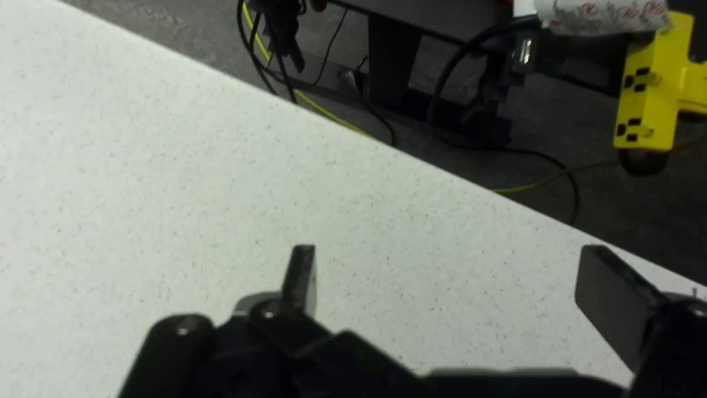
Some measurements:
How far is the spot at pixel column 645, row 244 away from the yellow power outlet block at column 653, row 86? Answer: 0.962 m
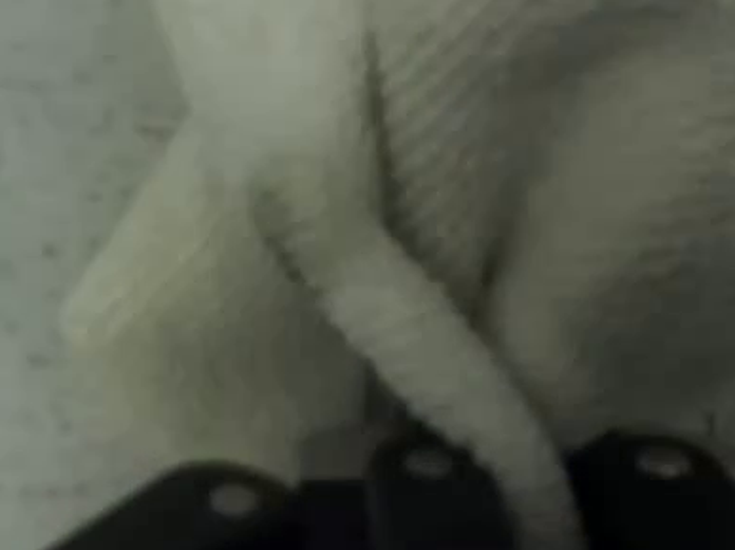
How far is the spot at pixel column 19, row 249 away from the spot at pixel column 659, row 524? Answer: 0.089 m
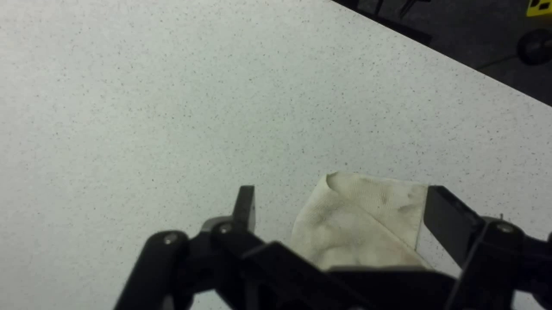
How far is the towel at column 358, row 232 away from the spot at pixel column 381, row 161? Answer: 0.081 m
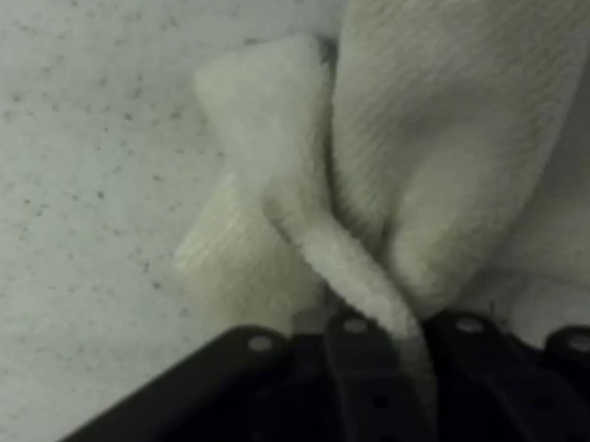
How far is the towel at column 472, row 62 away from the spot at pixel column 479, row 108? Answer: 0.009 m
